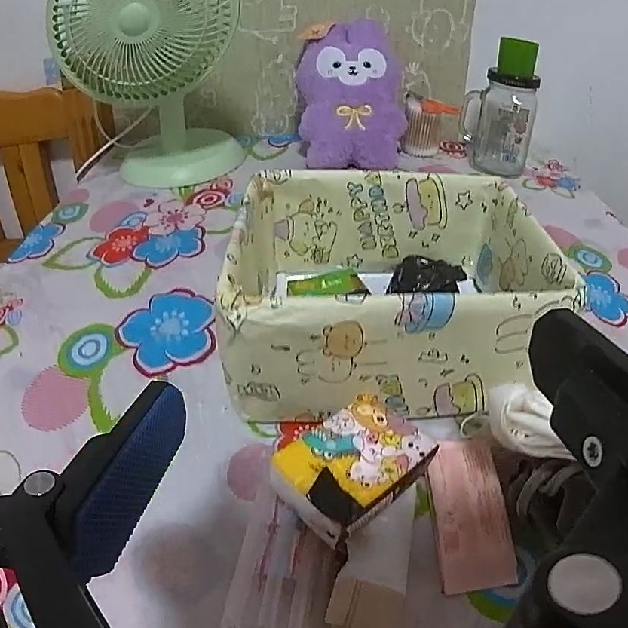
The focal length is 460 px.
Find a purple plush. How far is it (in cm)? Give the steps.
Location: (347, 78)
Edge pixels: (302, 98), (399, 93)
Size in pixels = sqrt((399 - 302)**2 + (98 - 93)**2) = 97 px
Physical size ~ 12.7 cm
Distance = focal length * physical size / size in pixels = 460 * 12.7 / 97 = 60.2 cm
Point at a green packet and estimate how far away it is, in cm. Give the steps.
Location: (334, 283)
Edge pixels: (287, 284), (361, 280)
Size in pixels = sqrt((361 - 287)**2 + (284 - 280)**2) = 74 px
Physical size ~ 5.4 cm
Distance = focal length * physical size / size in pixels = 460 * 5.4 / 74 = 33.6 cm
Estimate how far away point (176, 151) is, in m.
0.558
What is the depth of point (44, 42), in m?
0.540
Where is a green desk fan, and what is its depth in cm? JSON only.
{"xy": [145, 0], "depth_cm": 36.5}
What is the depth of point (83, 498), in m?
0.063
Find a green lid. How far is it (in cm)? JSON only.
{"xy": [519, 54], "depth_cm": 53.2}
